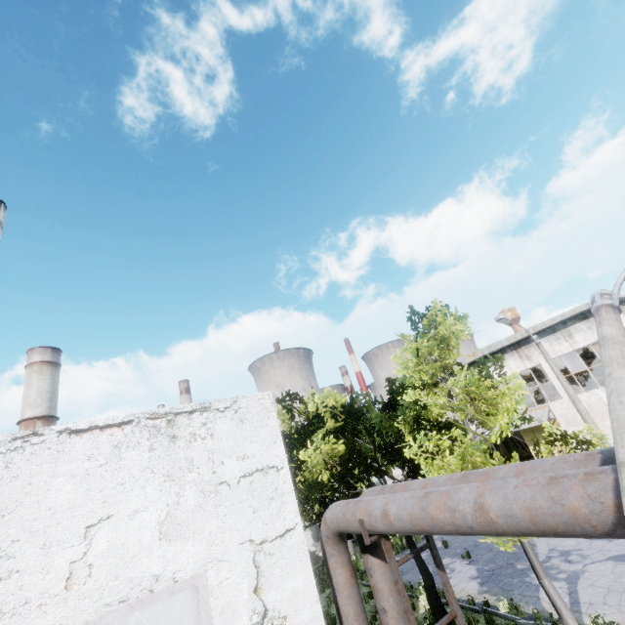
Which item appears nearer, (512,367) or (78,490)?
(78,490)

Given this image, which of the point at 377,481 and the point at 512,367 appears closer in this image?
the point at 512,367

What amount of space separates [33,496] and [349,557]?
5.94m

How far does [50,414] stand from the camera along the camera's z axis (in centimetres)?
5816

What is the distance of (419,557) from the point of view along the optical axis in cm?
1124

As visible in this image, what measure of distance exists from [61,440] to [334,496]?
7.72 metres

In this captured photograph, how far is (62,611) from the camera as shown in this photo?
431 cm

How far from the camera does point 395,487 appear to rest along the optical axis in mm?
6418

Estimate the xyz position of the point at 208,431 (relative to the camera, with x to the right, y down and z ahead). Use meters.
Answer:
(-2.10, 2.40, 6.32)

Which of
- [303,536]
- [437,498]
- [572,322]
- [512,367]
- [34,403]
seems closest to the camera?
[437,498]

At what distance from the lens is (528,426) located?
21.6 metres

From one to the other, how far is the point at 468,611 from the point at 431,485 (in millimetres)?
10510

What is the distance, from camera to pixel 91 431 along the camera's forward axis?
18.0 feet

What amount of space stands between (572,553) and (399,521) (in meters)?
14.4

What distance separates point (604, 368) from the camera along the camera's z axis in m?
3.39

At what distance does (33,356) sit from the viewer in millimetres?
61094

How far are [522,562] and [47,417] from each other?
7320cm

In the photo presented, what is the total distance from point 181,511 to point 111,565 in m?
1.10

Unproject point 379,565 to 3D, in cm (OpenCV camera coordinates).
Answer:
(148, 559, 689)

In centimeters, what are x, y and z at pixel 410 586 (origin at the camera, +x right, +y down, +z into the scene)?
(449, 1254, 1430)

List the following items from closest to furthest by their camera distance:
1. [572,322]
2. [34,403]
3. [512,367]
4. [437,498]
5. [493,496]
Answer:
[493,496]
[437,498]
[572,322]
[512,367]
[34,403]

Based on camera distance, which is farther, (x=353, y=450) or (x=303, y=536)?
(x=353, y=450)

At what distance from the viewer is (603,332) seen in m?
3.75
